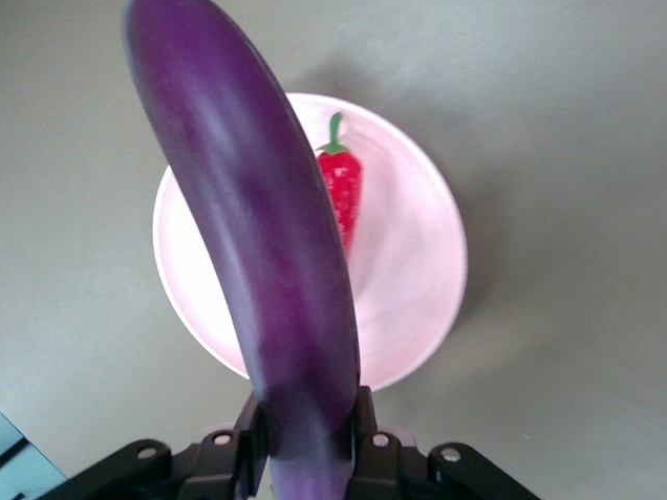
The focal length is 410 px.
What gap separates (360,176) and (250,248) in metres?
0.139

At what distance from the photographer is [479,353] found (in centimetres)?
27.4

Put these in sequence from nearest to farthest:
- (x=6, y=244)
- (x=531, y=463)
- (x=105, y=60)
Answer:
(x=105, y=60), (x=531, y=463), (x=6, y=244)

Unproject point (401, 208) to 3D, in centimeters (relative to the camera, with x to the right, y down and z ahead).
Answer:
(4.0, -2.5, 24.3)

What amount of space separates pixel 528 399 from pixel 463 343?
2.44 inches

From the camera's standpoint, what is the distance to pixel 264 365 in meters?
0.120

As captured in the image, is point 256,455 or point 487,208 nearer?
point 256,455

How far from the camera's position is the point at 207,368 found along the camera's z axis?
0.329 meters

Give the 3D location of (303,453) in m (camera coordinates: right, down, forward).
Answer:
(-0.010, 0.066, 0.130)

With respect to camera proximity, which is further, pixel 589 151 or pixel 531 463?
pixel 531 463

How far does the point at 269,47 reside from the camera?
23.8 centimetres

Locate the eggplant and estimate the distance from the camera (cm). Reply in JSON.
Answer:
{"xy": [250, 208], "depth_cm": 10.1}

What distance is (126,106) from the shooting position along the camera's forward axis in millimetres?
269

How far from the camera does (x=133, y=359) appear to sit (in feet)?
1.123

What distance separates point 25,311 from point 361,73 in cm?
34.2

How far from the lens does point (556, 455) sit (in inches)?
11.31

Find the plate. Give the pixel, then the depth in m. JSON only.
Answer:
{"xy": [406, 270], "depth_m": 0.255}

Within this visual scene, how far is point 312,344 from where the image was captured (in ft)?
0.385

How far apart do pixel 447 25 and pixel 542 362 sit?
0.215 metres
